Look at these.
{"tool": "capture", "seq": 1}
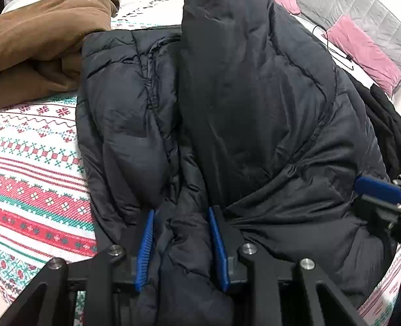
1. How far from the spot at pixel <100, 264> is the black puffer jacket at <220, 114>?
roughly 10.9 cm
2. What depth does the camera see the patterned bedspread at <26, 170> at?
Looks like 12.8 cm.
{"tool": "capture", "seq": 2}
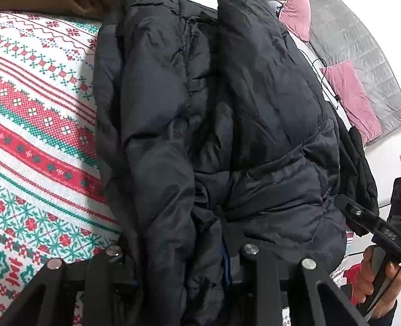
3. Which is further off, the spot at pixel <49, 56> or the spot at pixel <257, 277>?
The spot at pixel <49, 56>, it's more distant.
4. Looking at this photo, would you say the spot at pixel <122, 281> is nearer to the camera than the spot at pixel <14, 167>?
Yes
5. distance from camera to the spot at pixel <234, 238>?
Approximately 8.8 cm.
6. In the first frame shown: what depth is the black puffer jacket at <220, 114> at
Depth: 12.9 cm.
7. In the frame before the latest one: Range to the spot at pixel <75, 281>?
That's 5.6 cm.
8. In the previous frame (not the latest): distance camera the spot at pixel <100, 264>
About 6.3 cm.
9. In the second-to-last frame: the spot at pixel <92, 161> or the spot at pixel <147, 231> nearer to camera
Closer: the spot at pixel <147, 231>
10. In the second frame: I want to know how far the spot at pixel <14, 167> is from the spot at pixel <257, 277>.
14.1 cm or so.
